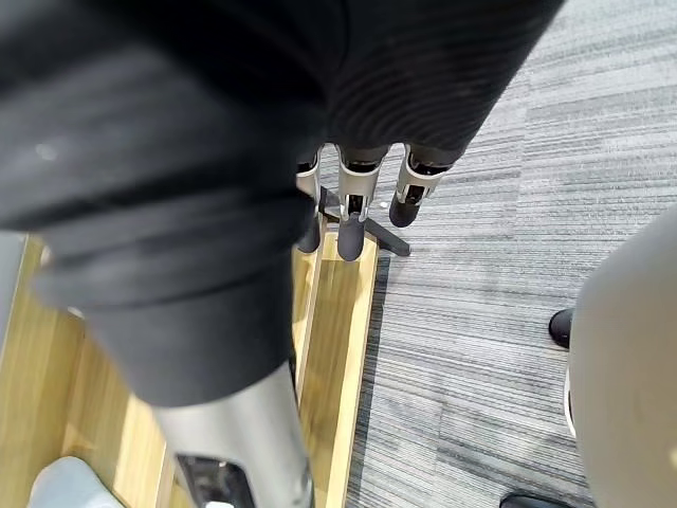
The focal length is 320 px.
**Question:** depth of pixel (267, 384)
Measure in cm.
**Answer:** 5.9 cm

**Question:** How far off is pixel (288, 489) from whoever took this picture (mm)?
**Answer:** 65 mm

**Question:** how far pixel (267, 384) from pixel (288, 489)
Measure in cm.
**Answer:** 2.4 cm

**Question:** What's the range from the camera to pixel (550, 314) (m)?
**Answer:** 0.502 m

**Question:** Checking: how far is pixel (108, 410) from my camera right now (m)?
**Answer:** 0.351 m

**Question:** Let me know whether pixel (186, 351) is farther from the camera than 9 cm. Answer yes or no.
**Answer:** no

